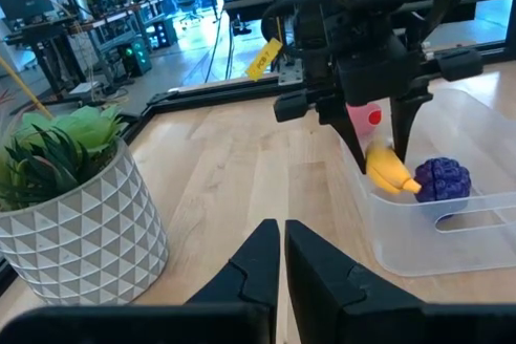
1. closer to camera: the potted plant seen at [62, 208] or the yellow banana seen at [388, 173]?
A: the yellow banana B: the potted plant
B
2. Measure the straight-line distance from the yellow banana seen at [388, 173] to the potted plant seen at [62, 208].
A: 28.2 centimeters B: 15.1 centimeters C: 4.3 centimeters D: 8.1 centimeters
A
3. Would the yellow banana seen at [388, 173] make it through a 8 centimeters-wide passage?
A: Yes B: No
A
